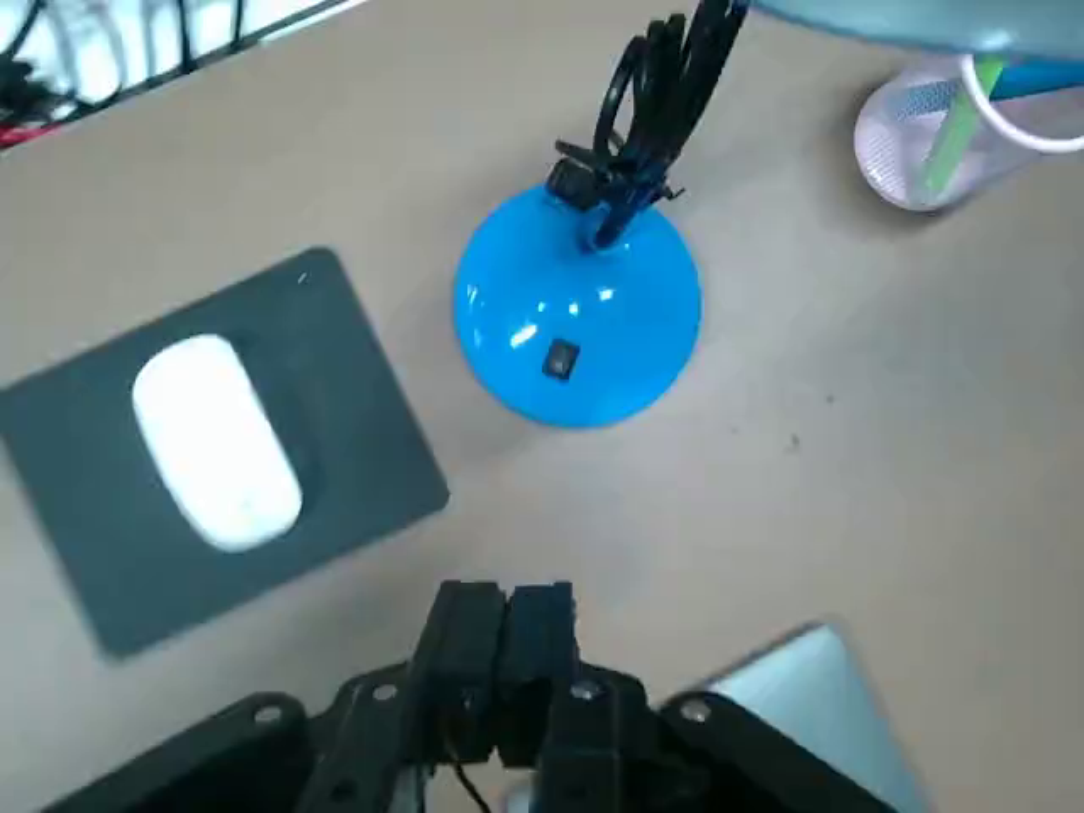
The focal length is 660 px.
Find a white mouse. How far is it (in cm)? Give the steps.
Pixel: (219, 463)
Edges: (165, 347), (261, 543)
Size in pixels = √((261 - 165)² + (543 - 347)²) = 218 px
Real size ≈ 11.4 cm
Depth = focal length × real size / size in pixels = 660 × 11.4 / 218 = 34.5 cm
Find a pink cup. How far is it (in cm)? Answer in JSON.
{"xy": [940, 129], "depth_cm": 32.8}
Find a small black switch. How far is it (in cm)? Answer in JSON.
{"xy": [559, 361], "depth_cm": 35.8}
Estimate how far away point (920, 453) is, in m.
0.385
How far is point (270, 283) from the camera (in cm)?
36.3
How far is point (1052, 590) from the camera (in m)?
0.389
